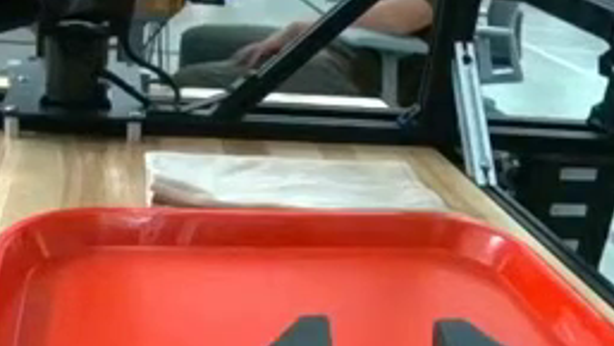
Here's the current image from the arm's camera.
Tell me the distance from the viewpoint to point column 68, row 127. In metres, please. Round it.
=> The camera is 0.73 metres from point column 68, row 127.
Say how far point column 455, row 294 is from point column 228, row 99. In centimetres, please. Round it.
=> Somewhere around 34 centimetres.
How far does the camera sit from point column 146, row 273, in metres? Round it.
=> Depth: 0.50 metres.
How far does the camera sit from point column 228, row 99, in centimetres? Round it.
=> It's roughly 77 centimetres from the lens.
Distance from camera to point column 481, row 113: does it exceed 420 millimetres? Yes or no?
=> Yes.
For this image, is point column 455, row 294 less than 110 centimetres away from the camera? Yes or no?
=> Yes.
